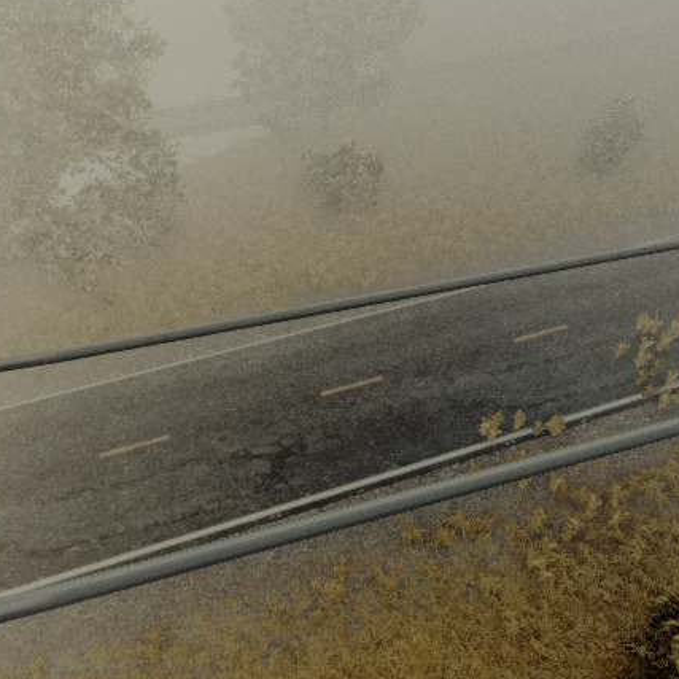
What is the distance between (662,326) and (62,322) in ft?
76.2

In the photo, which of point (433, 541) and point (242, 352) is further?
point (242, 352)

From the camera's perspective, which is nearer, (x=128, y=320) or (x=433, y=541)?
(x=433, y=541)

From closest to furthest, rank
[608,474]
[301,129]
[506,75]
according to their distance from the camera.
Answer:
[608,474] < [301,129] < [506,75]

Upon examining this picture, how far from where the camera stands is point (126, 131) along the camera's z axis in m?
17.9

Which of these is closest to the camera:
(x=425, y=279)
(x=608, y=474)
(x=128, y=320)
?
(x=608, y=474)

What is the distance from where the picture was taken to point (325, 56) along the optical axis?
30704mm

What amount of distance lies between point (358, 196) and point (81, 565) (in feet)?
75.0

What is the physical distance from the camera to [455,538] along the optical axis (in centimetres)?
1286

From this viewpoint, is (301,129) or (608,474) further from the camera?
(301,129)

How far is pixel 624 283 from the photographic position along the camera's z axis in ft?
71.7

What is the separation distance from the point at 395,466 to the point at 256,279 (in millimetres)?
11782

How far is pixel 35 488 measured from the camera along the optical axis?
46.8ft

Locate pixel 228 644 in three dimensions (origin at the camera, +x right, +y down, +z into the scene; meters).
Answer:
(-2.51, 6.83, 10.89)

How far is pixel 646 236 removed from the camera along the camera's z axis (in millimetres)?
25226

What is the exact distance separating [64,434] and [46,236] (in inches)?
293

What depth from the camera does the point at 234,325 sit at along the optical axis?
264 cm

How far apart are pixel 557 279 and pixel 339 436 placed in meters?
12.3

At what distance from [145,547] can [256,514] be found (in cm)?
311

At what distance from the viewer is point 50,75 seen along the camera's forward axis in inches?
635
